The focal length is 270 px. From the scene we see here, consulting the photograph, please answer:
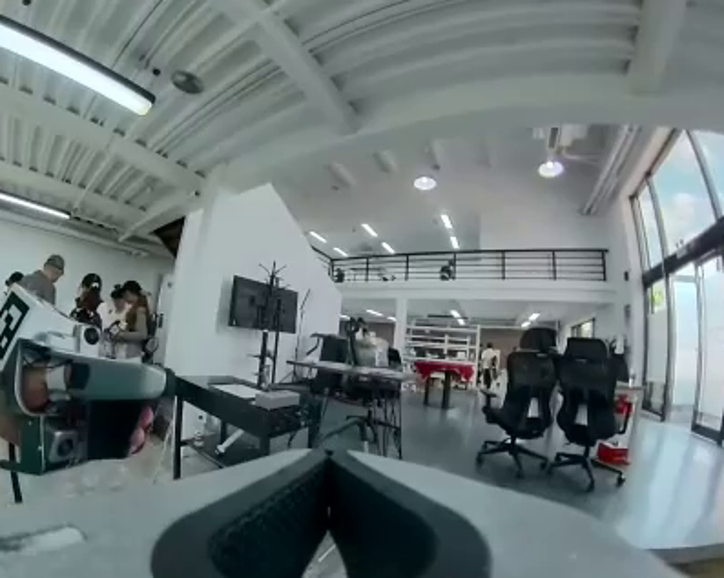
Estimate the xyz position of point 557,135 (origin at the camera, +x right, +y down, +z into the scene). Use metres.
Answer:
(3.311, -2.606, 3.903)

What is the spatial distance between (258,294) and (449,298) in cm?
475.9

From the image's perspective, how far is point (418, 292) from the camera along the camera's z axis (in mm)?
7028

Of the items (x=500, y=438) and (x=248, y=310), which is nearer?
(x=500, y=438)

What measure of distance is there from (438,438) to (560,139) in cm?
554.5

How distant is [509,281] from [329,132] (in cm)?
578.1

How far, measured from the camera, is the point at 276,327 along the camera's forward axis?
375.1 cm

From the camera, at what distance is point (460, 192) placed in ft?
23.654

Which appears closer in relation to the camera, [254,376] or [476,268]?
[254,376]

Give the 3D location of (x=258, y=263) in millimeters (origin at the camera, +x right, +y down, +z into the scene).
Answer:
(-1480, -381, 3760)

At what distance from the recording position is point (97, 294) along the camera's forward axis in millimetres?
1710

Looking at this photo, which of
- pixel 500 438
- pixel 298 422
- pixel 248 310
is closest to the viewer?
pixel 298 422

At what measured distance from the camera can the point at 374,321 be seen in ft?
26.283

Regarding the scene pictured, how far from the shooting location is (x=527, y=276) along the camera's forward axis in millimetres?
6203

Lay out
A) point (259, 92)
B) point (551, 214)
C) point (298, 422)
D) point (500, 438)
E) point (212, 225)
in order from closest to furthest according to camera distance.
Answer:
point (298, 422) → point (259, 92) → point (212, 225) → point (500, 438) → point (551, 214)

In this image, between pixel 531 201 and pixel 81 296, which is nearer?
pixel 81 296

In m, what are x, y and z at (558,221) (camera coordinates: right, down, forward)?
(4.891, -1.723, 6.110)

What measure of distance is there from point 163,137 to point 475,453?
4.054 metres

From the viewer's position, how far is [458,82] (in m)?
1.502

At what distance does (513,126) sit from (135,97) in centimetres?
228.3

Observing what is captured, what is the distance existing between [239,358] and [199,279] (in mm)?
1522

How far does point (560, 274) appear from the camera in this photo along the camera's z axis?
5872 millimetres

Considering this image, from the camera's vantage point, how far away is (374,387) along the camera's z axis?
2583 mm
